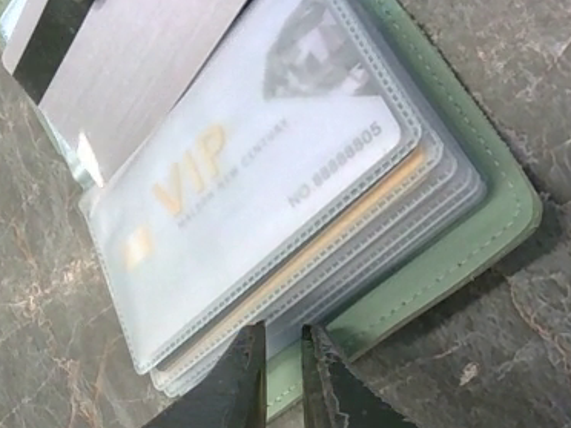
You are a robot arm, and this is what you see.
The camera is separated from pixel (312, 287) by 14.3 centimetres.
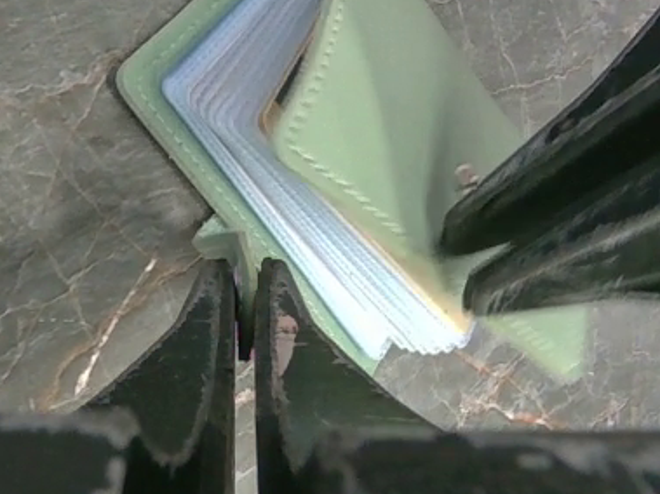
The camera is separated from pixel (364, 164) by 14.3 centimetres.
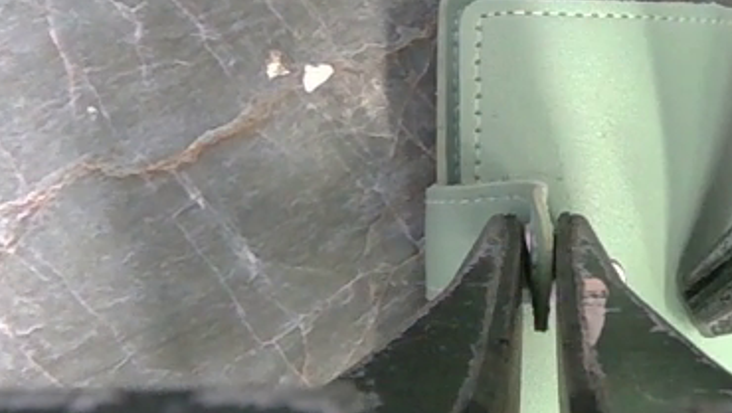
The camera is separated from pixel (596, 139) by 15.2 centimetres.
